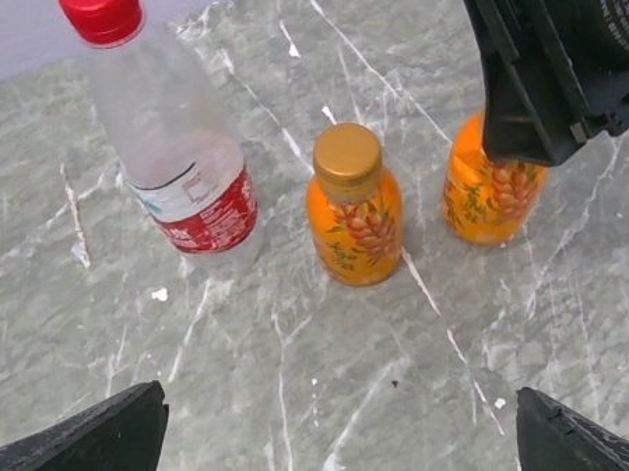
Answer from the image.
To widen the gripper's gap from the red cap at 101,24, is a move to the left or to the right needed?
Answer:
right
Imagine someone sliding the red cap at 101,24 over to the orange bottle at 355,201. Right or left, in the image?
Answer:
right
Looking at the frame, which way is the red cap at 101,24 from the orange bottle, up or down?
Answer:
up
